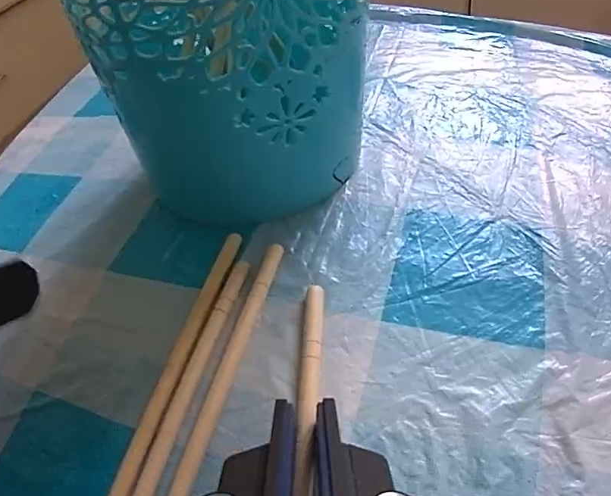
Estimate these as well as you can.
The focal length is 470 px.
checking depth order, point [355, 420] or point [89, 199] nearer the camera? The closer one is point [355, 420].
Point [22, 399] vs point [509, 244], which is nearer the lens? Point [22, 399] is in front.
How far does point [241, 335] lie from the point of view of this shot, in centimetres? It's roughly 14.7 cm from the lens.
What's the range from the camera to point [500, 319], in centimetres? 14.2 cm, roughly.
Measure point [131, 54] to point [509, 244], straight line. Answer in centimetres. 14.6 cm
How far from the camera would you say point [131, 54] is, in centimetres? Maybe 12.8 cm.
In the actual world, point [500, 319] is how far from point [355, 420], in centimetres? 5.9 cm or so.
